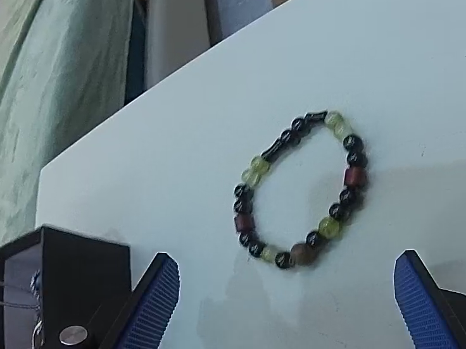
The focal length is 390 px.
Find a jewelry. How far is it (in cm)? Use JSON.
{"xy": [306, 251], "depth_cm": 15.2}
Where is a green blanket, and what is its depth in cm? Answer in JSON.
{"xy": [49, 57], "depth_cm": 44.4}
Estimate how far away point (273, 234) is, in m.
0.170
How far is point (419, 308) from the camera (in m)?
0.094
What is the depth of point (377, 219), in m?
0.147
